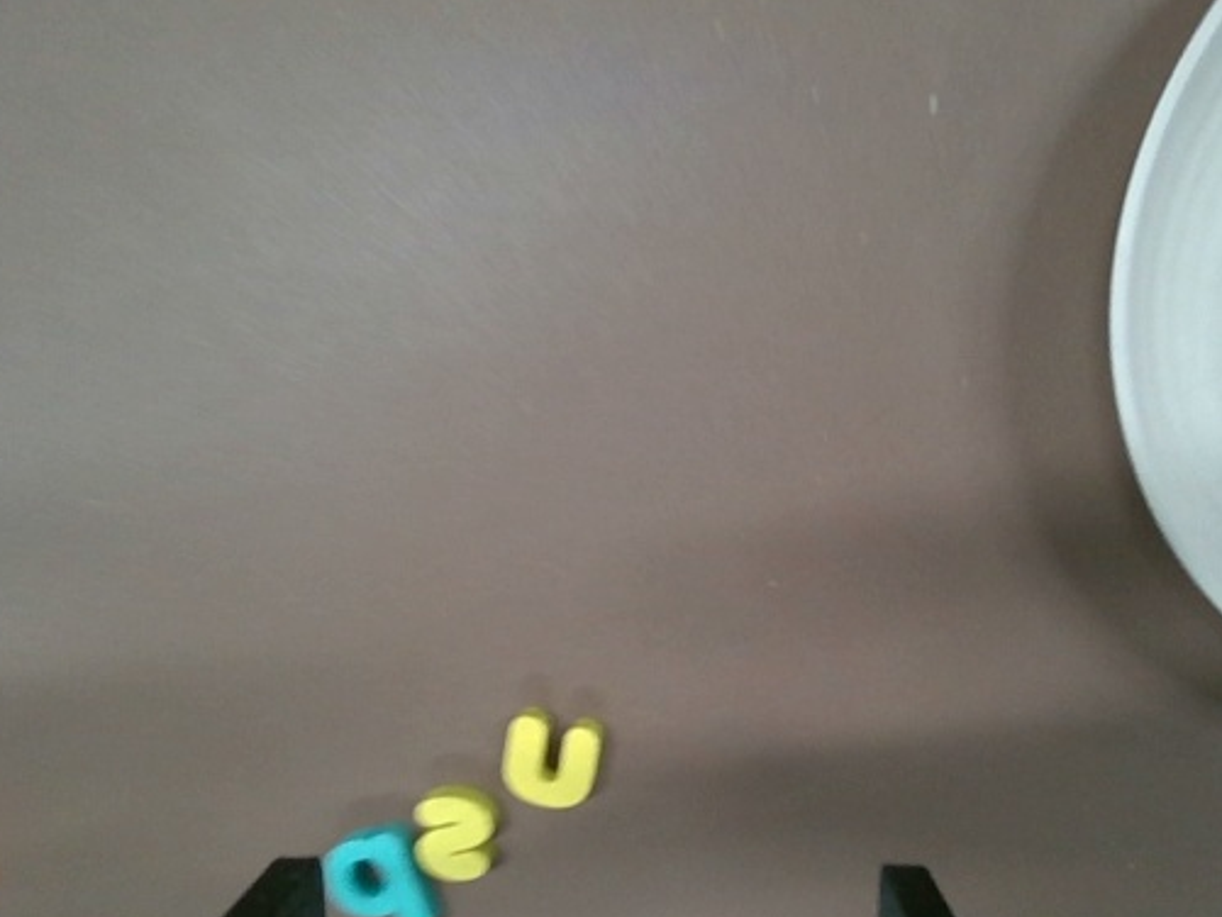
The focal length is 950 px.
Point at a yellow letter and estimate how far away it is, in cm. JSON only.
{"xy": [532, 781], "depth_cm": 24.7}
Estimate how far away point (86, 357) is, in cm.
24.6
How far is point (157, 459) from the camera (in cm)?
25.0
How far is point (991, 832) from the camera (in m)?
0.248
